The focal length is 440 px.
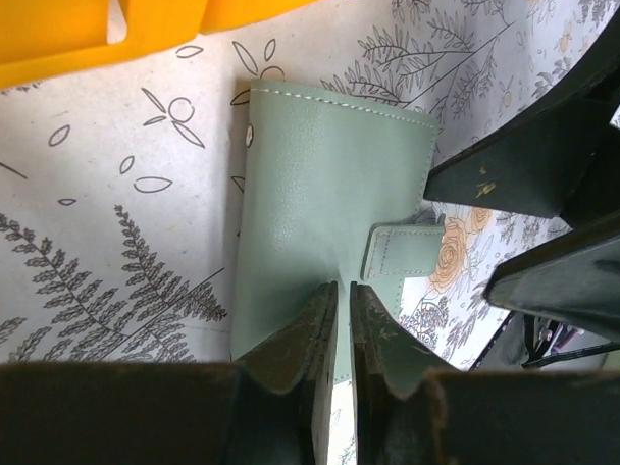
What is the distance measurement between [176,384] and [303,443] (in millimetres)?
48

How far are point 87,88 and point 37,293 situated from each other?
0.048m

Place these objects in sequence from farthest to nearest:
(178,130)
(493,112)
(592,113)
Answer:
(493,112) > (592,113) > (178,130)

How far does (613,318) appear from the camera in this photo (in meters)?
0.139

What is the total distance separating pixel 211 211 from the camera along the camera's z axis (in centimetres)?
13.2

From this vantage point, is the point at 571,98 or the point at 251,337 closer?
the point at 251,337

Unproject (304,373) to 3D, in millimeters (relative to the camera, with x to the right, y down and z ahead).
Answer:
(-1, 24, 75)

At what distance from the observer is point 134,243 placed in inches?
4.67

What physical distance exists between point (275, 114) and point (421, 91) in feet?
0.303

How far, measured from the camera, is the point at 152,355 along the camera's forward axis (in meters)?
0.129

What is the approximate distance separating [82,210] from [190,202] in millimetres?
27

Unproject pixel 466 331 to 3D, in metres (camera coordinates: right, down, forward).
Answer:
(0.103, 0.065, 0.278)

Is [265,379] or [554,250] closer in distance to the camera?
[265,379]

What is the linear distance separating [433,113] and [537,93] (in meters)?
0.125

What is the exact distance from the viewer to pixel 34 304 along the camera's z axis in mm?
106

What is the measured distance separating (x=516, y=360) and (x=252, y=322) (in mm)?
308

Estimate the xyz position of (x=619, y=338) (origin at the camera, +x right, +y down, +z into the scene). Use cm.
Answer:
(10.3, 3.5, 13.6)

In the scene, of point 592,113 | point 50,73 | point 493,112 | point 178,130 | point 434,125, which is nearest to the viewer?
point 50,73

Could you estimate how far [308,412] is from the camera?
7.7 centimetres

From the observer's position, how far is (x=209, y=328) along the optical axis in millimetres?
141

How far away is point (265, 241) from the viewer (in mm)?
130

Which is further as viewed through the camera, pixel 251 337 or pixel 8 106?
pixel 251 337

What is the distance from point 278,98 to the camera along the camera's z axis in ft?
0.401
